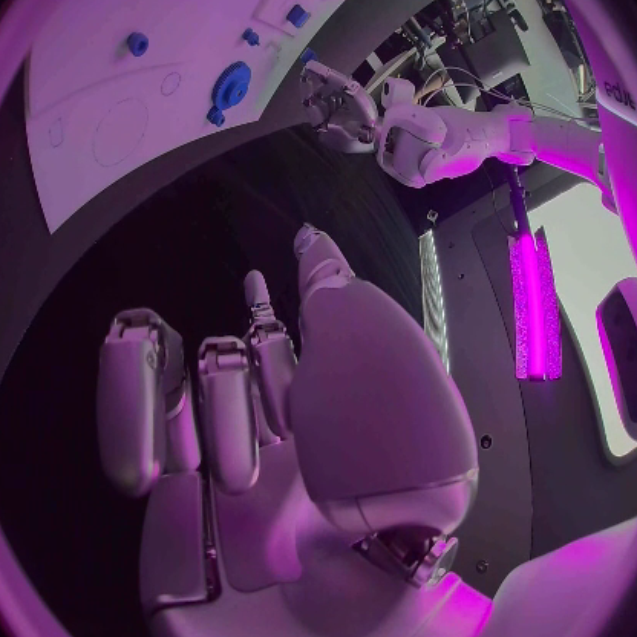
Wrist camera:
Query: Which would the camera see as farther away: the point at <411, 202> or the point at <231, 144>?
Result: The point at <411, 202>.
Query: I'd like the distance from the camera to the point at <449, 213>. A rough figure will do. Don't use digits.
Result: Eight feet.
Query: Now determine: the point at <464, 235> or the point at <239, 111>, which is farther from the camera?
Result: The point at <464, 235>.
Query: Is the separation between the point at <475, 195> and the camera under 4 feet?
Result: No.
Query: How far is it from the point at <440, 212> over to the point at <239, 111>? A rough figure will do. Don't use digits.
Result: Ten feet.
Query: How far back from the lens is the point at <440, 212>? A rough figure will do. Don't use digits.
Result: Eight feet.
